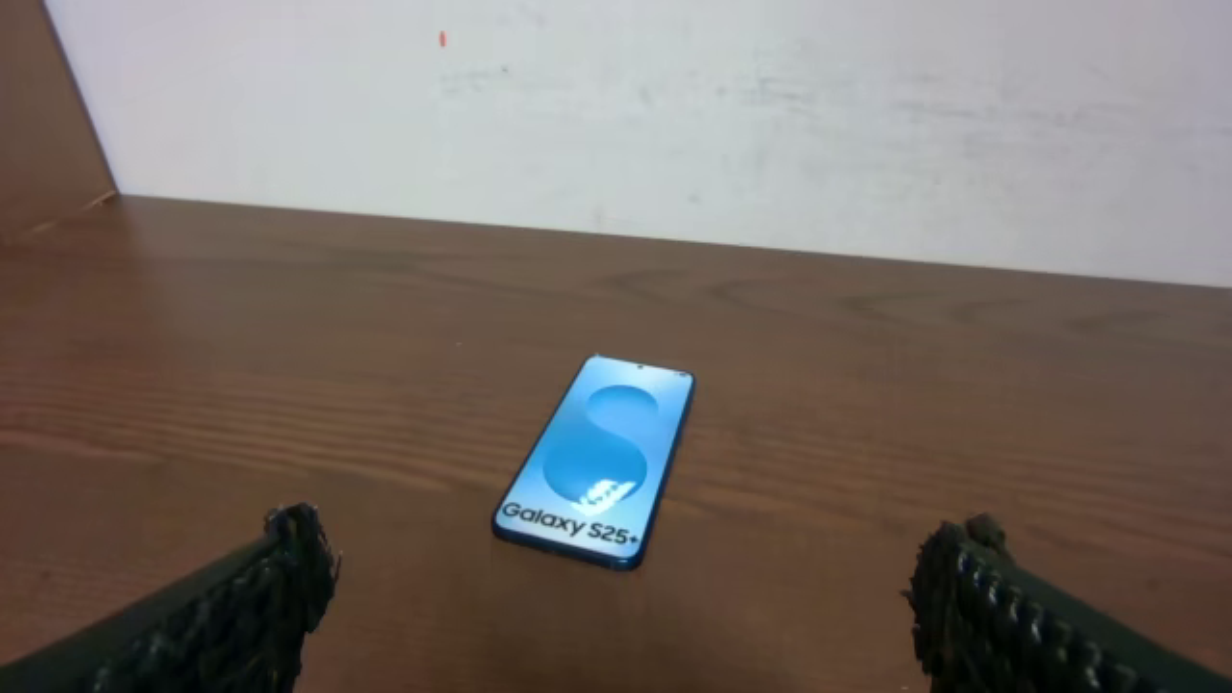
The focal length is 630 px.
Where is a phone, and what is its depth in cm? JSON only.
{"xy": [580, 503], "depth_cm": 30.9}
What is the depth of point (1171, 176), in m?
0.55
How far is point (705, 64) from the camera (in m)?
0.52
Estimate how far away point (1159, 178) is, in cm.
54.7
